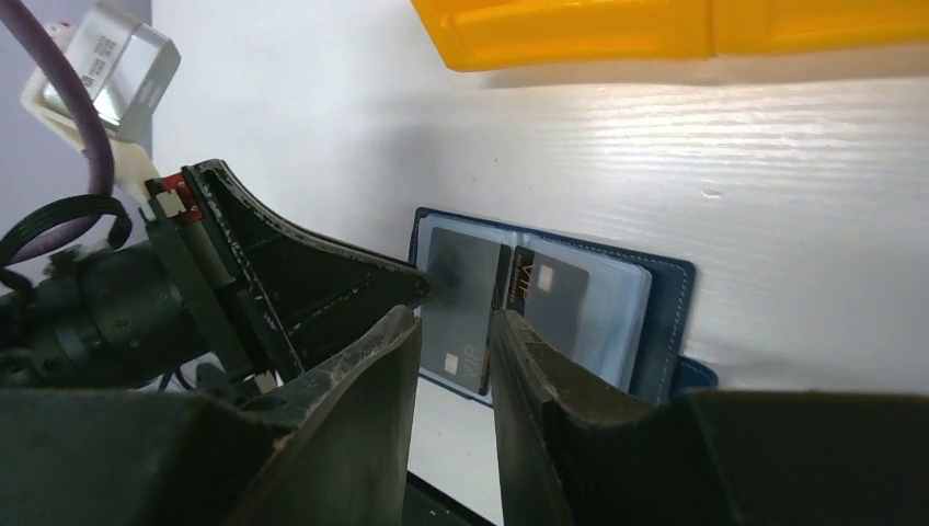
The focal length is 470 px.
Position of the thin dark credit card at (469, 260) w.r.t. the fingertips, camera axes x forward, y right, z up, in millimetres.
(113, 7, 19)
